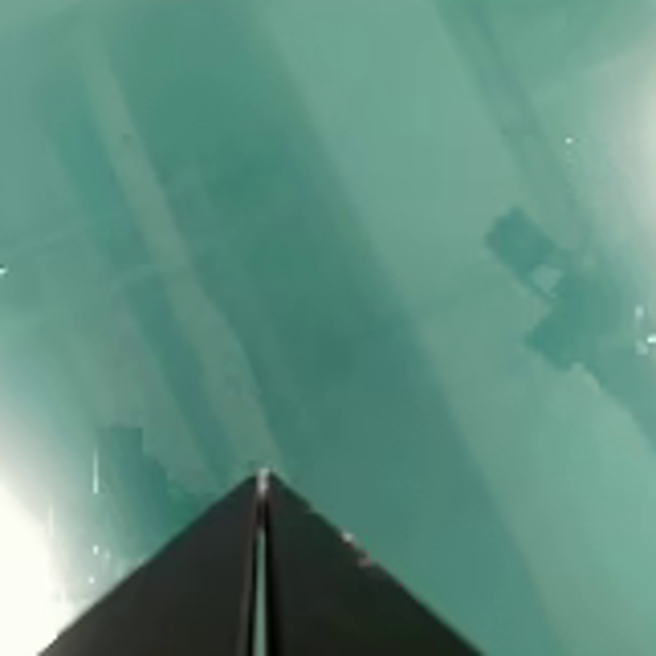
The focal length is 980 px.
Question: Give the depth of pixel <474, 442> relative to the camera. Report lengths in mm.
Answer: 456 mm

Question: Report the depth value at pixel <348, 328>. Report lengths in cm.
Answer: 45.3 cm

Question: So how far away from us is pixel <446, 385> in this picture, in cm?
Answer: 45.7 cm

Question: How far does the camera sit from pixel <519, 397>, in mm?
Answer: 463 mm

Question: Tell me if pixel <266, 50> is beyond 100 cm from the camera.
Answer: nope

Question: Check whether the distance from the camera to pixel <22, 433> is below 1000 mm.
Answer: yep

